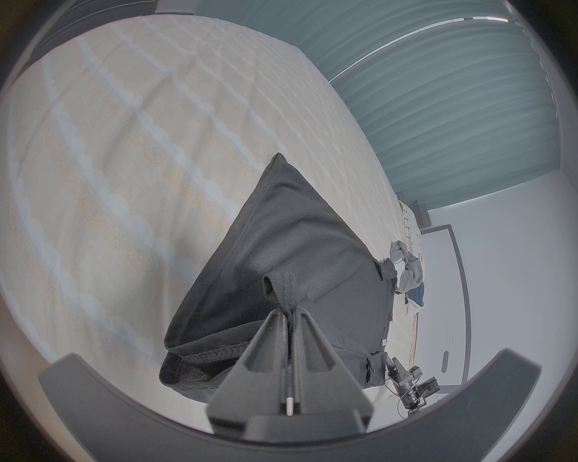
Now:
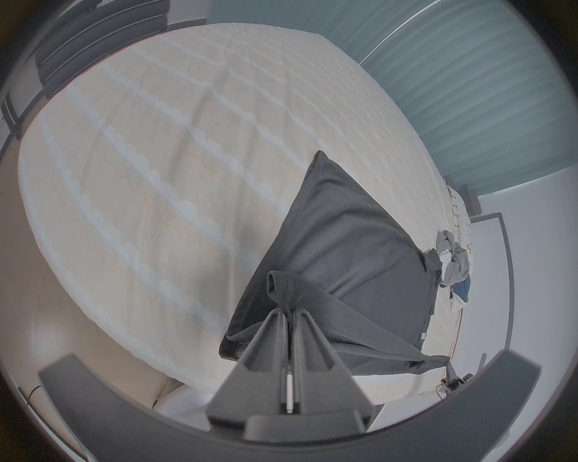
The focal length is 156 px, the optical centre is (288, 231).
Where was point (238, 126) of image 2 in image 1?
[192, 115]
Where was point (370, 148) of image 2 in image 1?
[329, 159]
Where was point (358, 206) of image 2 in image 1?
[315, 214]
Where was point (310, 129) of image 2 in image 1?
[270, 130]
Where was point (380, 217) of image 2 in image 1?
[337, 226]
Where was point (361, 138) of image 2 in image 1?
[322, 148]
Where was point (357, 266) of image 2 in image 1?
[315, 277]
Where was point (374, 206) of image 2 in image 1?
[332, 215]
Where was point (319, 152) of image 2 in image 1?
[278, 154]
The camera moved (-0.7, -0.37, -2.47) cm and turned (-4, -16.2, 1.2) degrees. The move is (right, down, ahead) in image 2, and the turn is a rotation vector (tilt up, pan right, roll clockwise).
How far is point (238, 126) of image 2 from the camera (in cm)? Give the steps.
Same point in image 1: (192, 115)
Lens distortion: too large to triangulate
Estimated depth ≈ 18.7 cm
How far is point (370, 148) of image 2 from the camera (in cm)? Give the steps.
Same point in image 1: (329, 159)
Lens distortion: too large to triangulate
Estimated depth ≈ 33.5 cm
